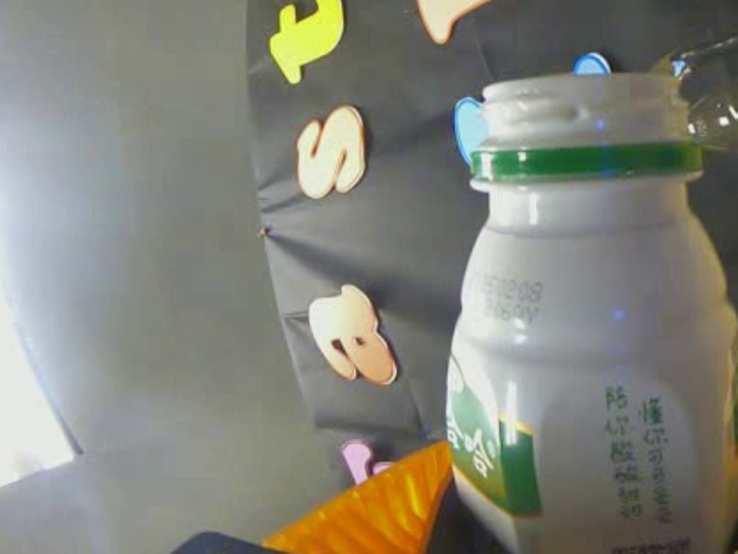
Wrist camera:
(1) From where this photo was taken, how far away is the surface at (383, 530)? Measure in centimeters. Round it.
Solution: Around 10 centimeters
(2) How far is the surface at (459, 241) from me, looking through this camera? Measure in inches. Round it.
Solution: Around 40 inches
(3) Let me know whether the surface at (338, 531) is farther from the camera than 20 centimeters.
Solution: No
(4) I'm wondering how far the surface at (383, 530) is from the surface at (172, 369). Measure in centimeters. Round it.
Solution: Around 164 centimeters
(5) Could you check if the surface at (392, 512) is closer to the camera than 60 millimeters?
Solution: No
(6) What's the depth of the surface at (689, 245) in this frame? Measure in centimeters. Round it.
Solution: Around 8 centimeters
